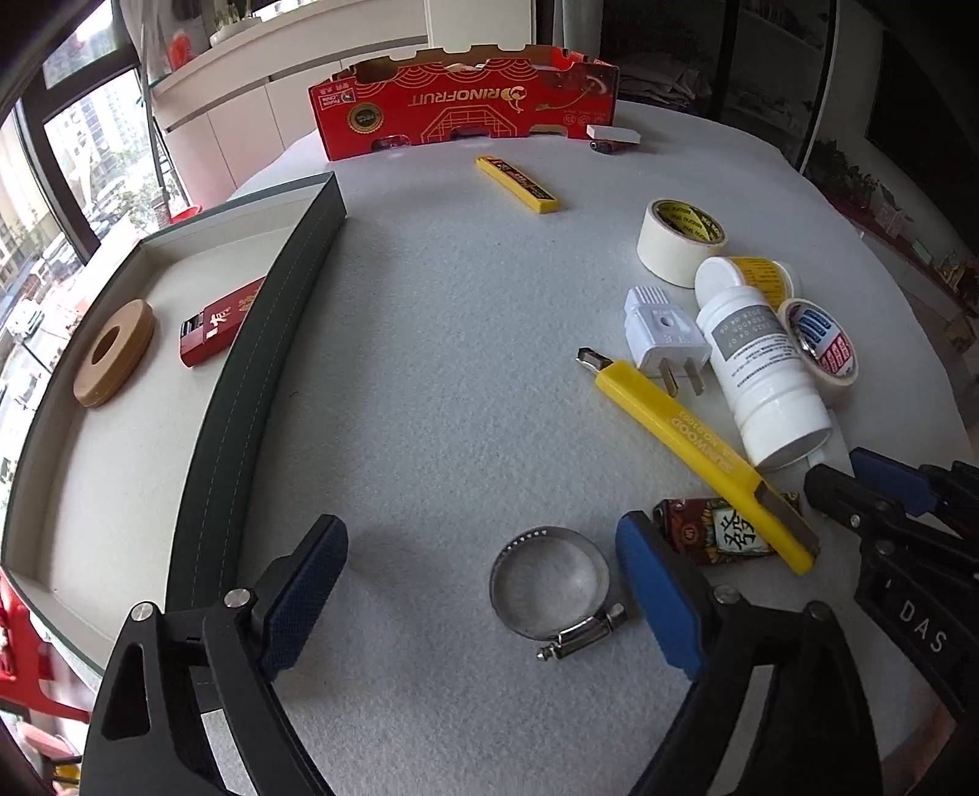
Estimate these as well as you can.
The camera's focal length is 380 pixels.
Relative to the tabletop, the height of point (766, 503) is 1.8 centimetres.
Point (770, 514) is 1.8 centimetres above the tabletop.
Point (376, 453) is 0.0 centimetres above the tabletop.
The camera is 12.2 centimetres above the tabletop.
